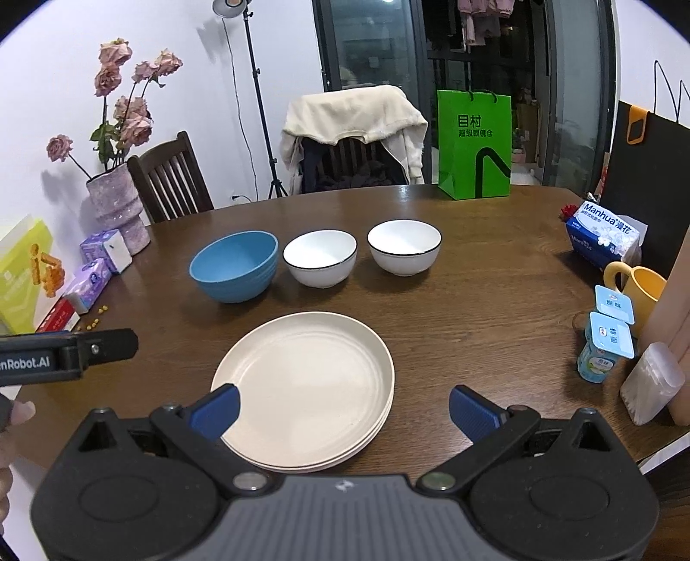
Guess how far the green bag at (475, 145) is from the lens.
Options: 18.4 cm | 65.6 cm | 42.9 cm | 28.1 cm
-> 65.6 cm
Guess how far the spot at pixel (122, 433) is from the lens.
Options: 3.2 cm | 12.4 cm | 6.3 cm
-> 6.3 cm
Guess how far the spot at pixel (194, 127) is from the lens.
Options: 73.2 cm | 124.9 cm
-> 124.9 cm
